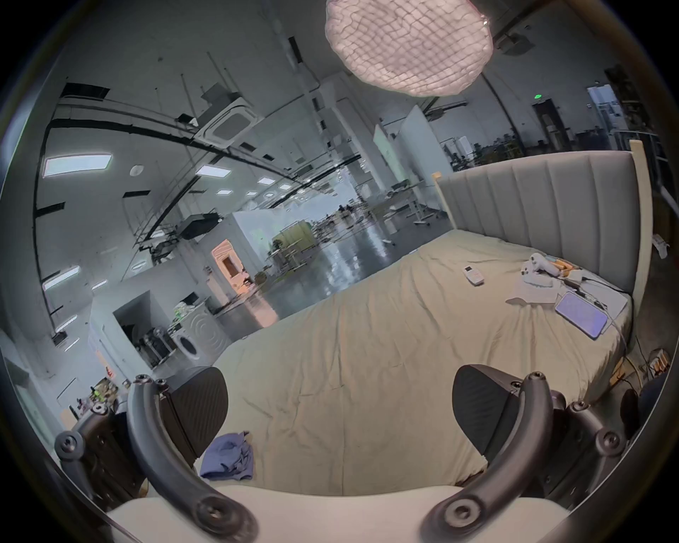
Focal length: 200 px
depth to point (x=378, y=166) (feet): 18
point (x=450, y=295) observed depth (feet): 2
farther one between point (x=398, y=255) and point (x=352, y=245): point (x=352, y=245)
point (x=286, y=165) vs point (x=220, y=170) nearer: point (x=220, y=170)
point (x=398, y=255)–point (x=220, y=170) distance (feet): 15
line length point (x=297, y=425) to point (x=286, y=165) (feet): 29
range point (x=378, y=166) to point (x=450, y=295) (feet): 20
